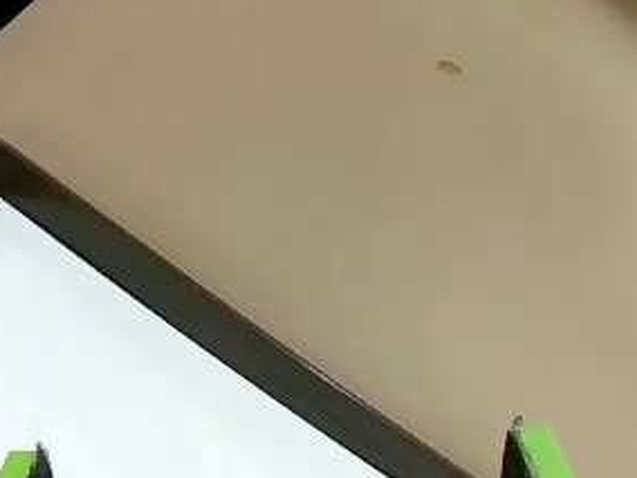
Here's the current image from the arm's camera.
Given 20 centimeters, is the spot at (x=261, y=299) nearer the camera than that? no
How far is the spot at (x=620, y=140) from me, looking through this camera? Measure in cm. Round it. 54 centimeters
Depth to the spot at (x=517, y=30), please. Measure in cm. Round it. 56 centimeters
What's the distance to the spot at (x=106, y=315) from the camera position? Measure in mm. 407 millimeters
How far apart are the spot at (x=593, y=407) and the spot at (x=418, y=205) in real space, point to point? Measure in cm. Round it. 16 centimeters
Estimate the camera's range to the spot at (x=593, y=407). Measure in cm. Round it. 45 centimeters
